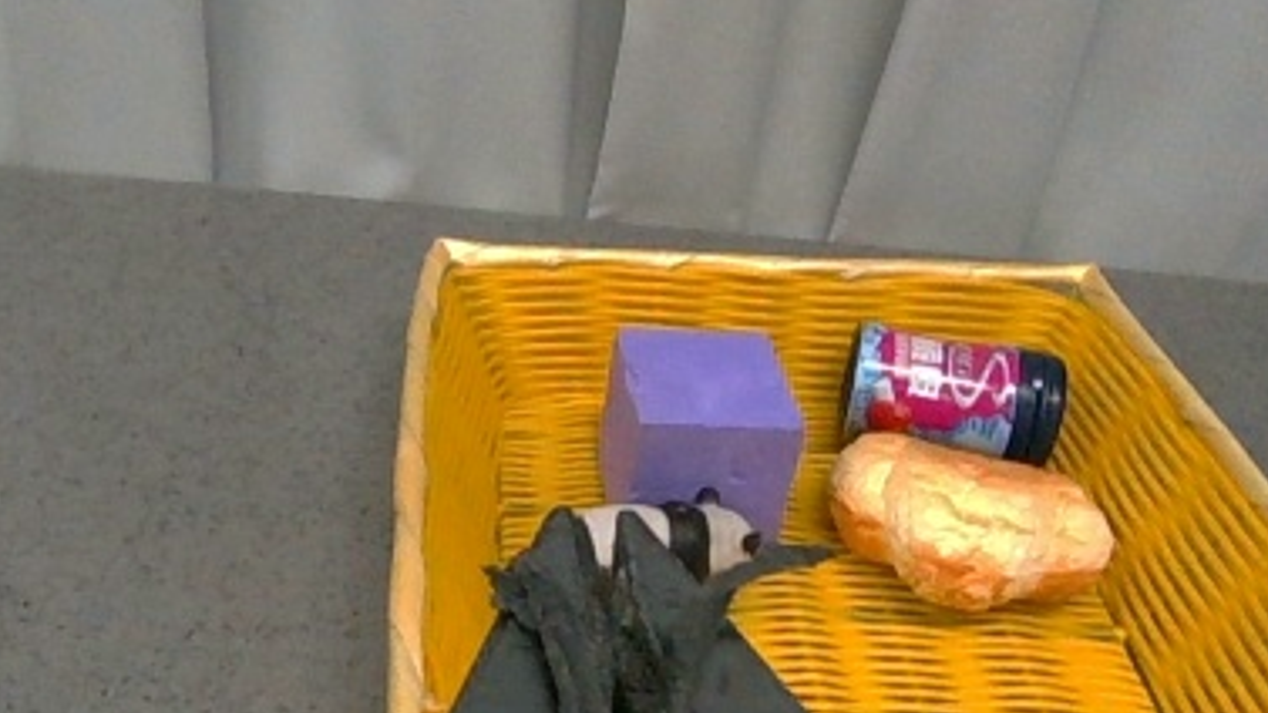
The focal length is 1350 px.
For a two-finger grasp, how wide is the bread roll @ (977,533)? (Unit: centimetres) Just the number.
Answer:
5.3
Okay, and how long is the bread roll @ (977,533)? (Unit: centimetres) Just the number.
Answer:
9.2
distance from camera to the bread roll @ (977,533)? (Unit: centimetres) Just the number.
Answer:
44.4
